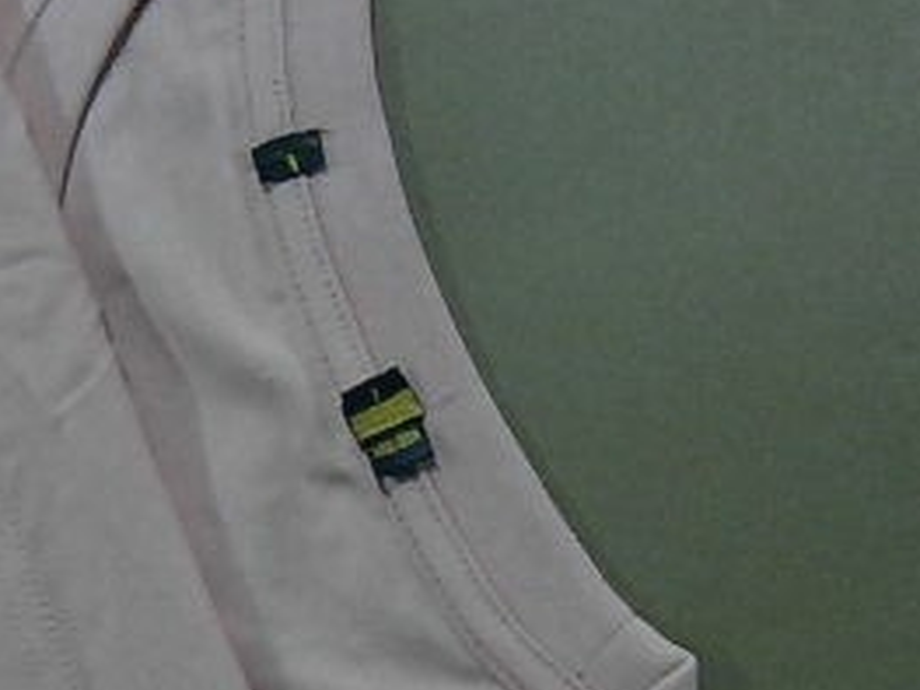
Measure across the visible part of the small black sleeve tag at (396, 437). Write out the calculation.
Physical size ≈ 1.7 cm
Opposite edges: (367, 383), (414, 469)
Apparent size = √((414 − 367)² + (469 − 383)²) = 98 px
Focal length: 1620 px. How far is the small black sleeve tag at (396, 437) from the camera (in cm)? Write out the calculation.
Depth = focal length × physical size / apparent size = 1620 × 1.7 / 98 = 28.1 cm
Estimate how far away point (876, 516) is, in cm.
25.5
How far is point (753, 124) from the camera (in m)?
0.26
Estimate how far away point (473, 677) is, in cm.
27.0
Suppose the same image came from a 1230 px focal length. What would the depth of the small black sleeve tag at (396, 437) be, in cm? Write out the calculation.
Depth = focal length × physical size / apparent size = 1230 × 1.7 / 98 = 21.3 cm
